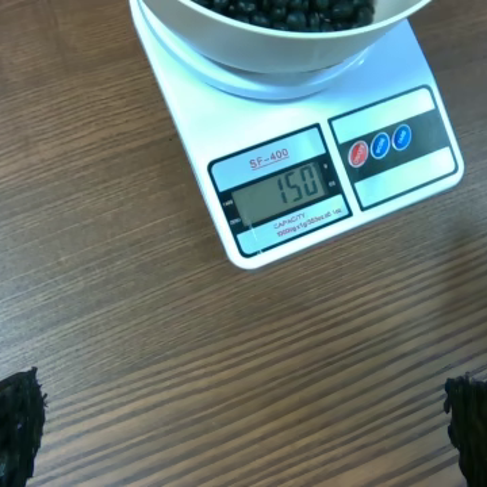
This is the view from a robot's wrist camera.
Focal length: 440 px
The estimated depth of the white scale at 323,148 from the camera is 0.244 m.
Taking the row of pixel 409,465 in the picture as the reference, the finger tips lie above it.
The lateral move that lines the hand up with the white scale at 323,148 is 0.038 m right.
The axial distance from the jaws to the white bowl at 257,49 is 0.119 m.
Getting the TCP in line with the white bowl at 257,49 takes 0.001 m right and 0.065 m up.
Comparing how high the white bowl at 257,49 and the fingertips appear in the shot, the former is higher.
